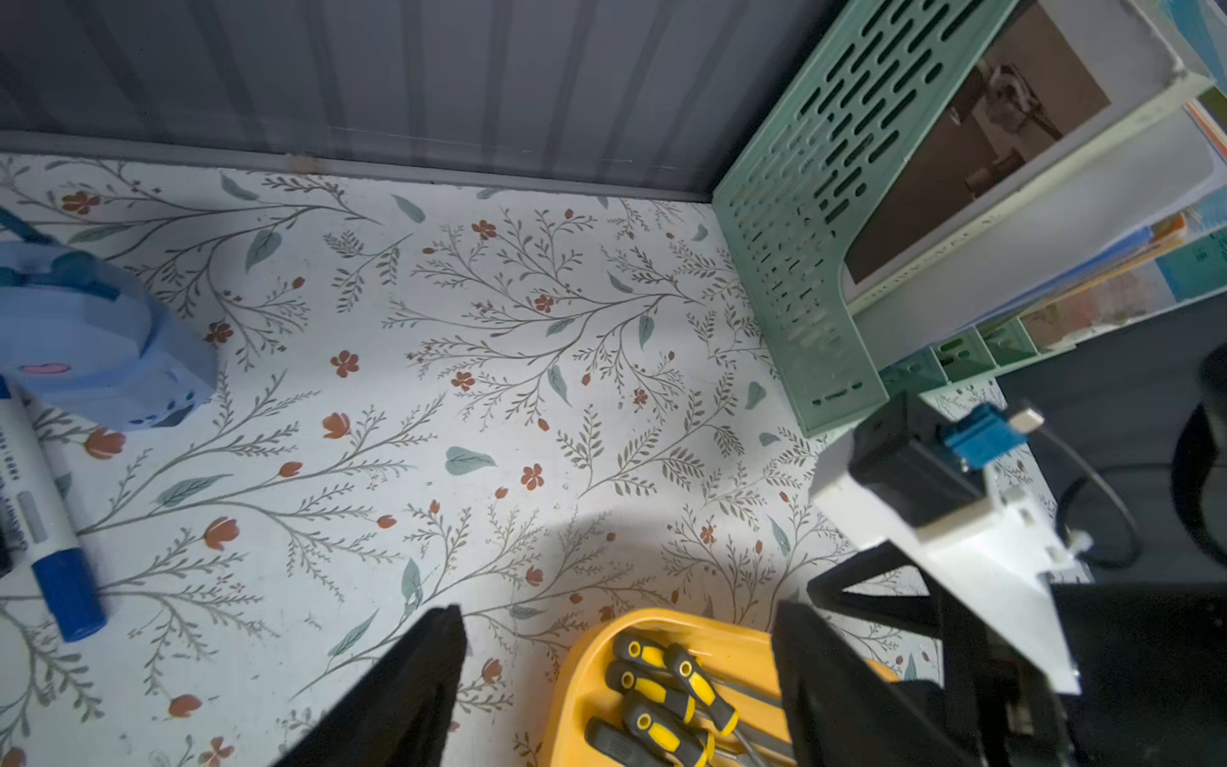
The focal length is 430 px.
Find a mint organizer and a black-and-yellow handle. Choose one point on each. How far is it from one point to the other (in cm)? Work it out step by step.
Mint organizer: at (807, 182), depth ≈ 35.3 cm
Black-and-yellow handle: at (628, 677), depth ≈ 26.5 cm
Difference across the image ≈ 35.8 cm
Depth difference = 35.3 − 26.5 = 8.8 cm
Total distance = √(difference across the image² + depth difference²) = √(35.8² + 8.8²) = 36.9 cm
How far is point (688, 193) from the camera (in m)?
0.453
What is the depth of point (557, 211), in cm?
38.2
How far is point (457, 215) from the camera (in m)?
0.345
